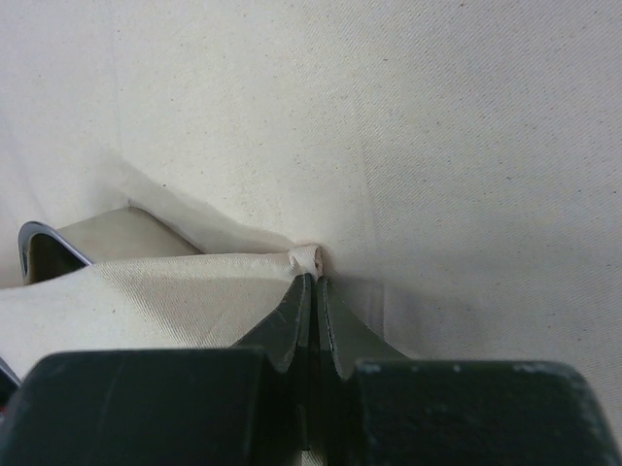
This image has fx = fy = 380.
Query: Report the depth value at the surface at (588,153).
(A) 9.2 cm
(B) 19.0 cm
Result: (A)
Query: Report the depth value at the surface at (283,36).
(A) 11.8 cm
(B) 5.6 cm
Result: (A)
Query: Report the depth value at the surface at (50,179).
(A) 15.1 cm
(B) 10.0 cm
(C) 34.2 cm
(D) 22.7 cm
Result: (D)
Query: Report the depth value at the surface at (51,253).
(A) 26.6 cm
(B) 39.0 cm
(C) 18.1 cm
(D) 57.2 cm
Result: (C)
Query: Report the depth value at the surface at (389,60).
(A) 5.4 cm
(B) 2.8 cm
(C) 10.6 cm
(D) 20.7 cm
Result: (C)
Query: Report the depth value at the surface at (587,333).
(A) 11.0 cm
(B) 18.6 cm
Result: (A)
